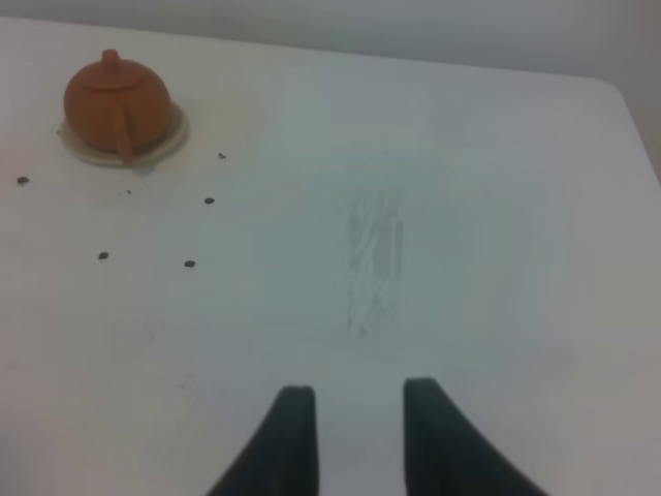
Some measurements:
1. What depth does the camera see the point at (x=336, y=223) at, in centimetres?
approx. 50.0 cm
2. how much farther is the point at (x=208, y=134) compared to the point at (x=111, y=404)
[centimetres]
approx. 46.0 cm
3. What's the range from the camera to the point at (x=329, y=121), in centimetres?
approx. 59.5 cm
4. what depth is the point at (x=585, y=140) at
[centimetres]
approx. 60.0 cm
5. Checking: how far is the point at (x=48, y=204) from my camera right now, in centimetres?
approx. 49.6 cm
6. Could you estimate how far the point at (x=600, y=126) is from the camera, in centimetres?
approx. 61.7 cm
7. Please give distance of the point at (x=336, y=223) from the point at (x=600, y=126). [centimetres]
approx. 30.3 cm
